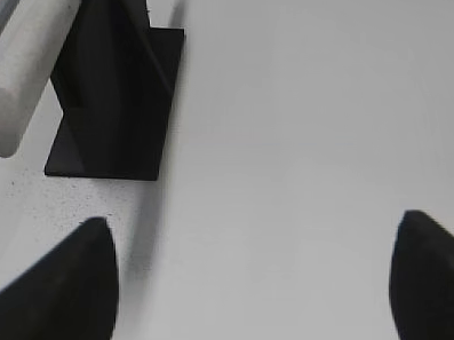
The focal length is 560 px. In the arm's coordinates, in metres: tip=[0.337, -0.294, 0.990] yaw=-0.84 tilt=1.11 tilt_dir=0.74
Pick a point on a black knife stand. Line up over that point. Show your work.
Black knife stand: pixel (119, 58)
Spot straight below the gripper: below the picture
Error right in the picture ≈ -0.093 m
Error up in the picture ≈ 0.232 m
Picture right, in the arm's axes = (cos(yaw), sin(yaw)) = (cos(-0.84), sin(-0.84)) = (0.667, -0.745)
Picture up, in the arm's axes = (-sin(yaw), cos(yaw)) = (0.745, 0.667)
Move = error right × picture right + error up × picture up = -0.093 × (0.667, -0.745) + 0.232 × (0.745, 0.667) = (0.111, 0.224) m
Goal = tip + move = (0.337, -0.294) + (0.111, 0.224) = (0.448, -0.070) m
Distance to move = √(0.111² + 0.224²) = 0.250 m
Lined up already (within 0.02 m)? 0.250 ≥ 0.02, so no
